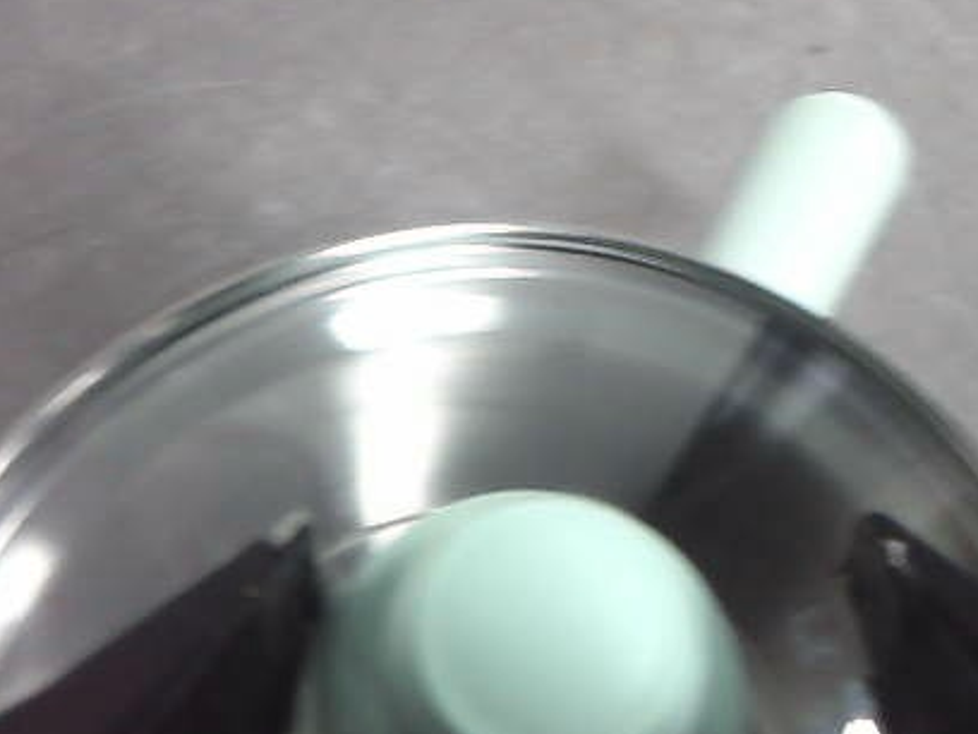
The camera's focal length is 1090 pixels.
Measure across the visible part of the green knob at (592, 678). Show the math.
Actual size ~ 4.7 cm
Edge pixels: (312, 678), (746, 678)
Size in pixels = 746 - 312 = 434 px
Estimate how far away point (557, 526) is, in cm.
10.9
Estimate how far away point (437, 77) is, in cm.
39.4
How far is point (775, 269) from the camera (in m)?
0.217
